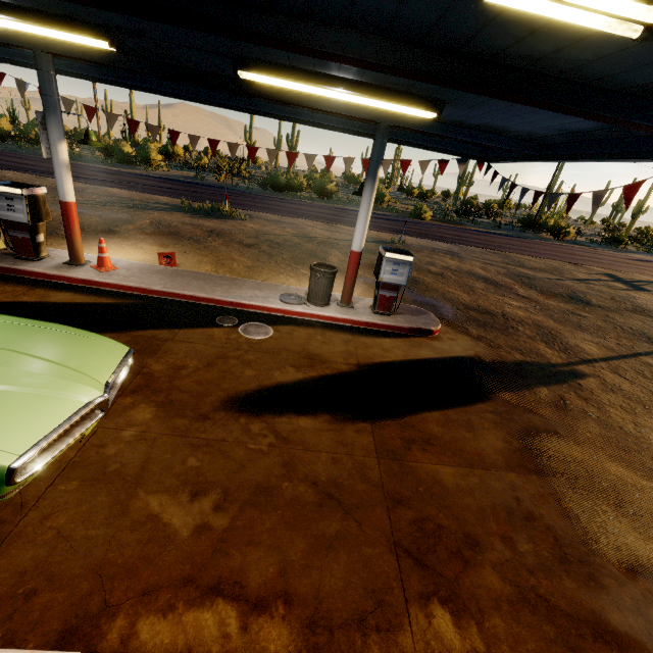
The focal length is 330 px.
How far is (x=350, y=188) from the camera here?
42375mm

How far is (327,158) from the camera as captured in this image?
28.2 feet

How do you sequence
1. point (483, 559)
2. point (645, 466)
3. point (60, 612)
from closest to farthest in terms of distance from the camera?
point (60, 612)
point (483, 559)
point (645, 466)

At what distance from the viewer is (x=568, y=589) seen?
10.3 ft

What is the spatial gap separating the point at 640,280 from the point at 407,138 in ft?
57.4

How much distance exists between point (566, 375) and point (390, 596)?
6455 millimetres

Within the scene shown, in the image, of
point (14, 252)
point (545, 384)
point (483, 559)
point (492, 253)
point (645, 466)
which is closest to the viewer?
point (483, 559)

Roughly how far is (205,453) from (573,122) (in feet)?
21.4

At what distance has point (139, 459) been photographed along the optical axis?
3.56 m

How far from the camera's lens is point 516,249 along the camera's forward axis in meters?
19.7

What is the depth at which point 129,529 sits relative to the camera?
2.96m

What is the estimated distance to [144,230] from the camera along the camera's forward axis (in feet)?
36.8

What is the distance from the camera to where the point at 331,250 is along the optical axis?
12.8 metres

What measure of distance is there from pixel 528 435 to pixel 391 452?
2.49 metres

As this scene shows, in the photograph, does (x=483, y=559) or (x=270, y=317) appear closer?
(x=483, y=559)

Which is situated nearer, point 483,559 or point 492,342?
point 483,559

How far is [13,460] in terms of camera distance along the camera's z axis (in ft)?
8.09

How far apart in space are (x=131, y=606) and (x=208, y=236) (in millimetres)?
11167

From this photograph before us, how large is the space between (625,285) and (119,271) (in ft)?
69.1

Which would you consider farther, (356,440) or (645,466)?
(645,466)

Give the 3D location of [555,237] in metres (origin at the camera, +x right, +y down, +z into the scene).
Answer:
(20.04, -7.81, 28.56)

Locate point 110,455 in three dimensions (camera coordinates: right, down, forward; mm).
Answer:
(-2346, 1403, 3549)

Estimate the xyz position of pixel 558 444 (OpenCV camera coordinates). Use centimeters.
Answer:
(363, 184, 511)
